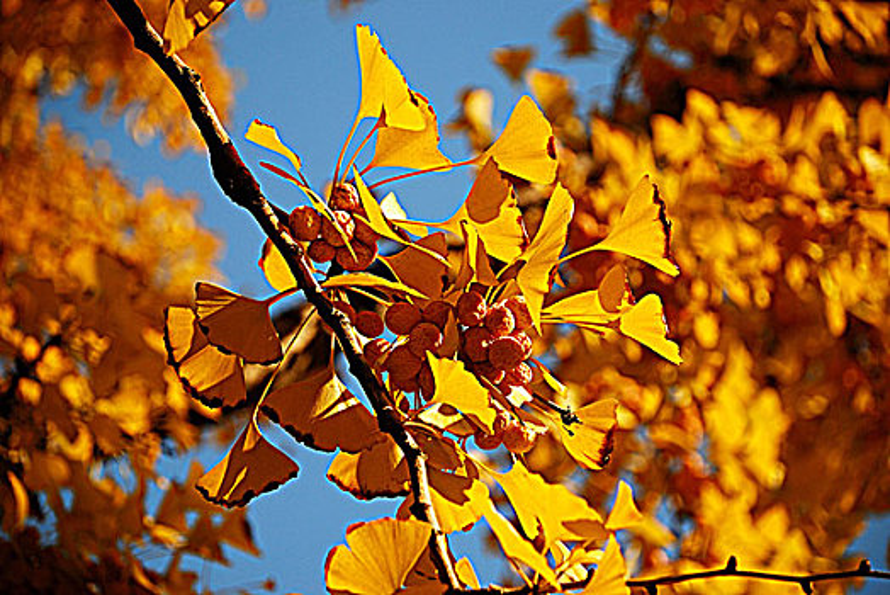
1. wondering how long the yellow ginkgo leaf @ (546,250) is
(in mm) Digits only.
75
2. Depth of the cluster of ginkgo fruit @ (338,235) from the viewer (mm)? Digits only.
680
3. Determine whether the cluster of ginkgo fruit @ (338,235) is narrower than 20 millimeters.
nope
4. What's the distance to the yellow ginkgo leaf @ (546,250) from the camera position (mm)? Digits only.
652
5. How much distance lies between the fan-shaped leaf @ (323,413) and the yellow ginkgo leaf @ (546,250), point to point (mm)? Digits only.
150
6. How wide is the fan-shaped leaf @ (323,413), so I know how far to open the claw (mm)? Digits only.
64
